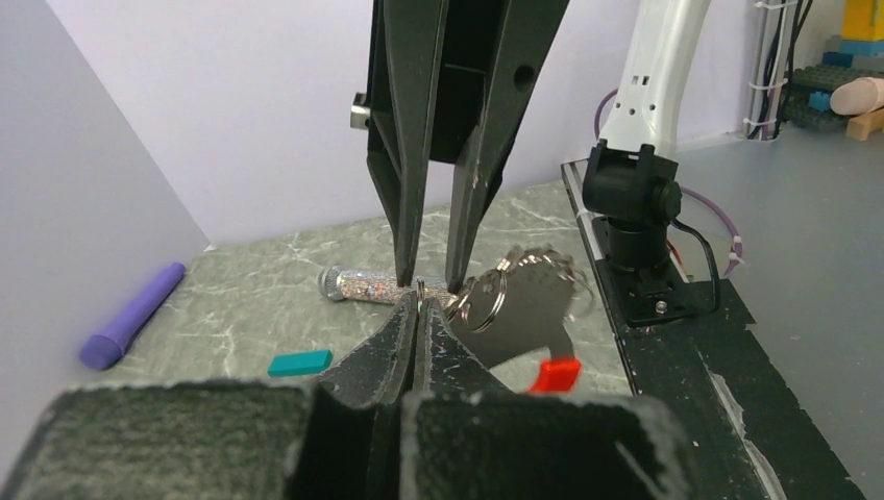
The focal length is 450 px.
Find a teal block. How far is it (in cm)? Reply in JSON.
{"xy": [299, 363], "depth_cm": 53.2}
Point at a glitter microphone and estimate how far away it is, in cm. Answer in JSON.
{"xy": [365, 283], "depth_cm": 59.2}
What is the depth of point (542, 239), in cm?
62.7
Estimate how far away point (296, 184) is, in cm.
82.9
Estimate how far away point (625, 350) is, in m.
0.44
